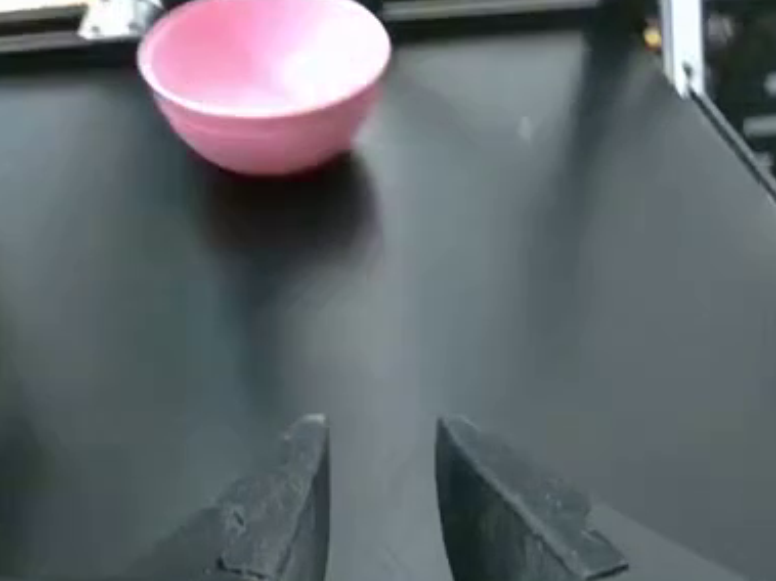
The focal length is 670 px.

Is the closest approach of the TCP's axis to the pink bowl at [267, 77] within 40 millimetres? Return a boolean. False
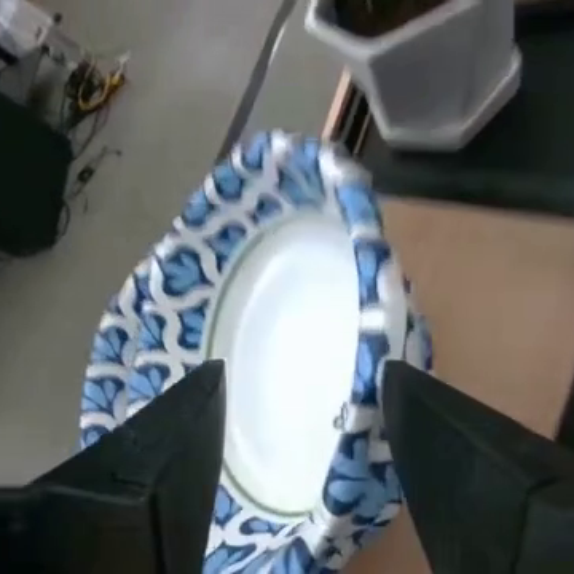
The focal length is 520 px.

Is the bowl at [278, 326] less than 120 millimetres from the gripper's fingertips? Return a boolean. False
